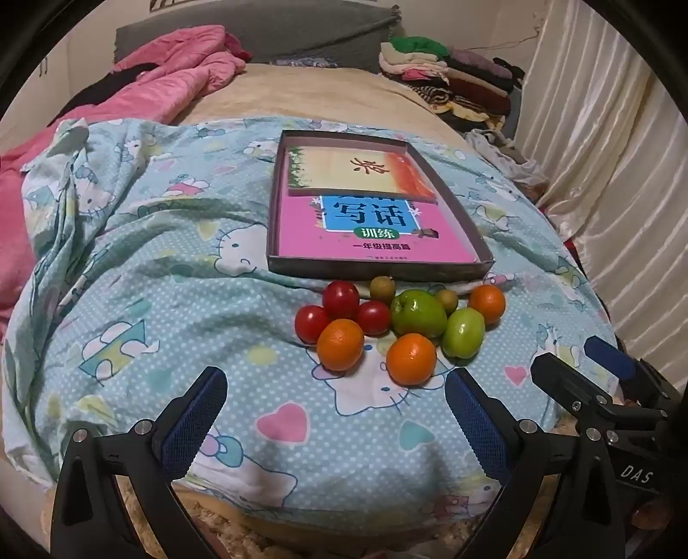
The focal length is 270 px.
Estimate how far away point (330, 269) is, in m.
0.216
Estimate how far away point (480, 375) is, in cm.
20.8
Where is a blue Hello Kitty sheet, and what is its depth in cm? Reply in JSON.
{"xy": [151, 284], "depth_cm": 19.9}
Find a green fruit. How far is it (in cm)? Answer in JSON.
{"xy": [416, 311], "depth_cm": 20.5}
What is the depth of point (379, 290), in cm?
21.9
